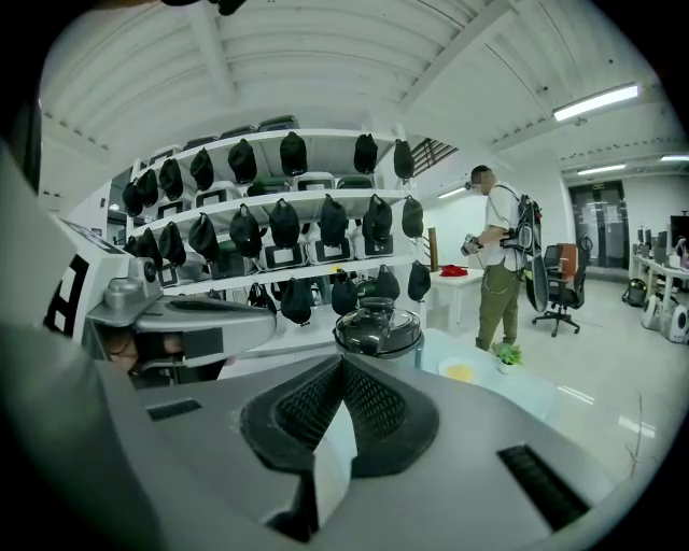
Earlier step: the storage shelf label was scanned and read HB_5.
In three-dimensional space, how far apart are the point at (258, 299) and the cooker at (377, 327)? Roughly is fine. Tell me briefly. 0.7m or so.
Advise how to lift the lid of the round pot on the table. Grip the top knob and lift straight up.
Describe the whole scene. A bright white room holds a large shelving unit with rows of hanging bags and cases. A person wearing a backpack-like rig stands to the right near office chairs and desks. In front of the gripper is a table with a glass-lidded pot, a plate and a small green plant.
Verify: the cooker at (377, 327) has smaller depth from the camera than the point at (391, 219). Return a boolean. true
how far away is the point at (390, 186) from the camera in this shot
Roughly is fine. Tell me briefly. About 1.3m from the camera.
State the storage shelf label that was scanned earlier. The scanned shelf label was HB_5.
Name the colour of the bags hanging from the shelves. The hanging bags are black.
